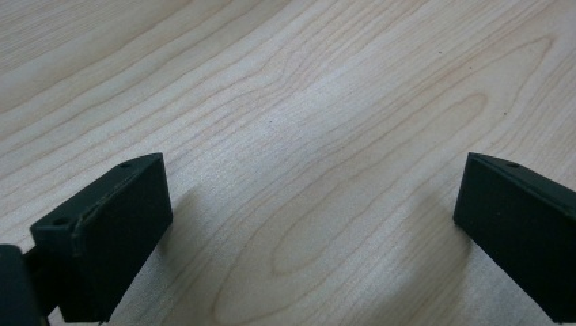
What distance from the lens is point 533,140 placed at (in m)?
0.091

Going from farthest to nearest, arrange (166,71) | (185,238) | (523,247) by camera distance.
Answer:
(166,71) > (185,238) > (523,247)

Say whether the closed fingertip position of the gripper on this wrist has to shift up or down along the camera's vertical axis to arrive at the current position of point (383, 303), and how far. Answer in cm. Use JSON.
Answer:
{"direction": "down", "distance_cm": 3.3}

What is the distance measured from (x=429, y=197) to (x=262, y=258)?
0.163ft

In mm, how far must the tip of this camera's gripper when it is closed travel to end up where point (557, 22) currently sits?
109

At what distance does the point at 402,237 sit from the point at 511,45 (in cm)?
8.6

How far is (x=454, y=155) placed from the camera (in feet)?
0.291

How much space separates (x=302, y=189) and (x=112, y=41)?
88 millimetres

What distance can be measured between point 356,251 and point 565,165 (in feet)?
0.230

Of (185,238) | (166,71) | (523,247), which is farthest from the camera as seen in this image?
(166,71)

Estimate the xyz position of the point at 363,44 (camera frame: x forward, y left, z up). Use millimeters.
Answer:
(106, -27, 43)

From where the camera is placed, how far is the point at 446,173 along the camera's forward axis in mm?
86

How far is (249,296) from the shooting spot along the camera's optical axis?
0.072 metres

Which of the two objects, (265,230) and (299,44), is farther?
(299,44)

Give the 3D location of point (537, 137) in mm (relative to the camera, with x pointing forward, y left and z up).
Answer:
(92, -78, 8)

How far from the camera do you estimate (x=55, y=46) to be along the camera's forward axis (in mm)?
104

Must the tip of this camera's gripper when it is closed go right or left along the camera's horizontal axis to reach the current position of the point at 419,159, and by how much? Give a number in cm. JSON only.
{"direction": "right", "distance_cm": 2.9}

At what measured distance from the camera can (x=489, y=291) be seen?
0.073m

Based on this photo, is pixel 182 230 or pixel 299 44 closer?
pixel 182 230

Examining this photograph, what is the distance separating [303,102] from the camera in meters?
0.096

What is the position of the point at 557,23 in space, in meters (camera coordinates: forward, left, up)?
(0.112, -0.103, 0.053)

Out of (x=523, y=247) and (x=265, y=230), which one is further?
(x=265, y=230)

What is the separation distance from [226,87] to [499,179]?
0.080m

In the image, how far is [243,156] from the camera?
88mm

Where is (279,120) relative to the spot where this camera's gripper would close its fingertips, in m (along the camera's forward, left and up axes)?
(-0.019, 0.013, 0.016)

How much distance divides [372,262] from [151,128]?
0.248ft

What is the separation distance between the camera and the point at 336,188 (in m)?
0.084
